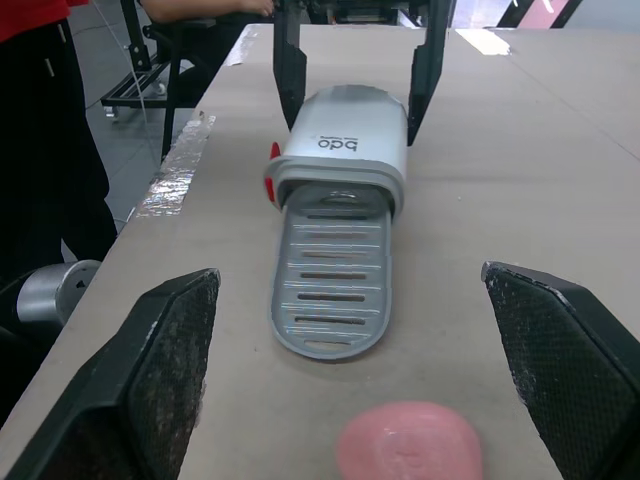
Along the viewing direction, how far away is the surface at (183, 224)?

approx. 262 millimetres

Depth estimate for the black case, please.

not in this picture

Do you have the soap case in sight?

yes

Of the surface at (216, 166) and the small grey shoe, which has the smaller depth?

can't see any small grey shoe

